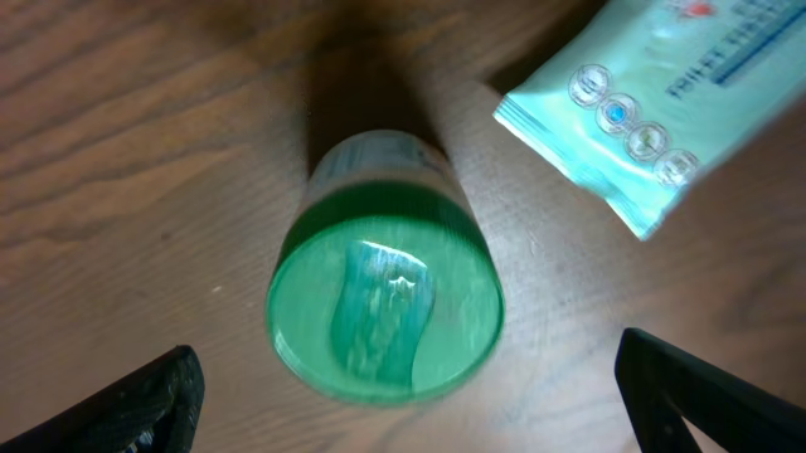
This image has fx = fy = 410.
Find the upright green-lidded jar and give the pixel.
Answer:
column 383, row 295
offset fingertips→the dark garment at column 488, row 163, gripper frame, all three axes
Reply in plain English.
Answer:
There isn't a dark garment in this view.
